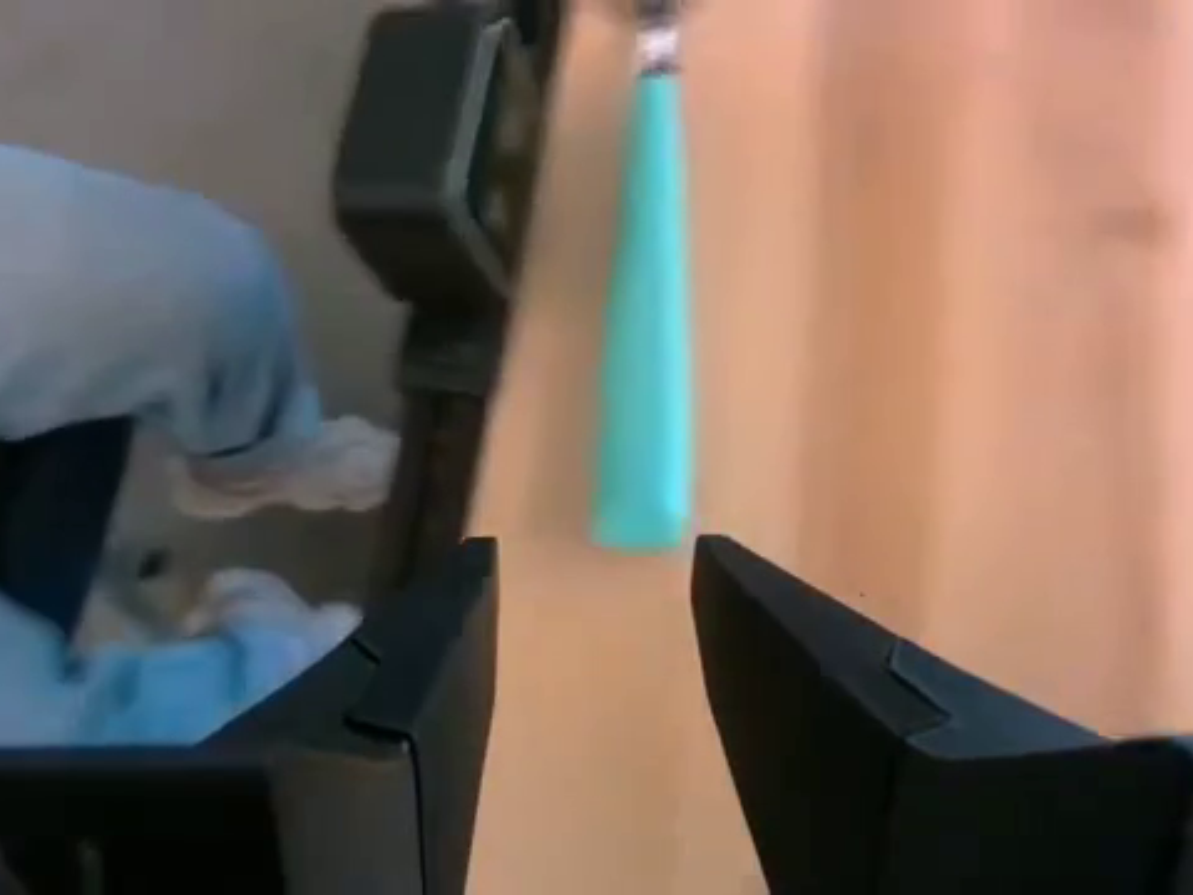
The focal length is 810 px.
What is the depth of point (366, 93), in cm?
14.0
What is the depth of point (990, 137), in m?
0.180
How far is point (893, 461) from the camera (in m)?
0.167
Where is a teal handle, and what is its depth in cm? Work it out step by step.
Position in the image: (644, 448)
Edges: (607, 309), (687, 314)
Apparent size = √((687 − 607)² + (314 − 309)²) = 80 px
Physical size ≈ 1.7 cm
Depth = focal length × physical size / apparent size = 810 × 1.7 / 80 = 17.2 cm
